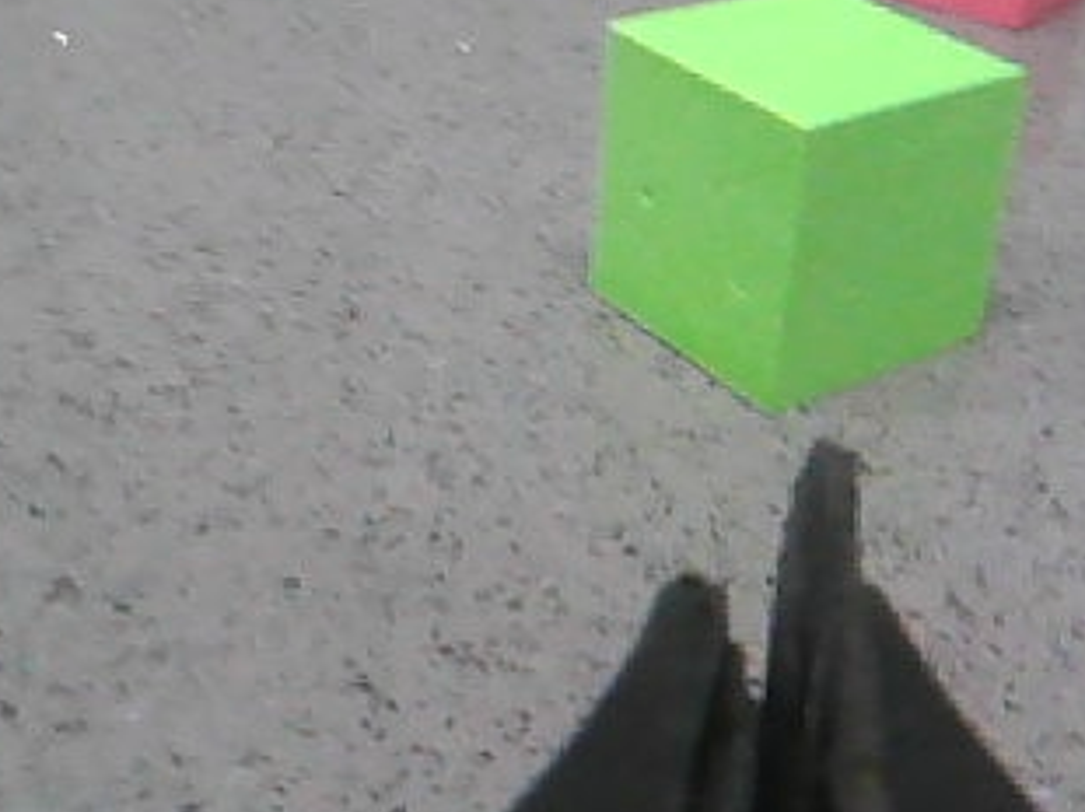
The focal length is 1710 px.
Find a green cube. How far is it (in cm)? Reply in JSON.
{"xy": [806, 148], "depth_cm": 30.4}
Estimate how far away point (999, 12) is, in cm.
54.2
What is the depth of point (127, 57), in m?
0.45
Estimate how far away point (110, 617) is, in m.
0.26
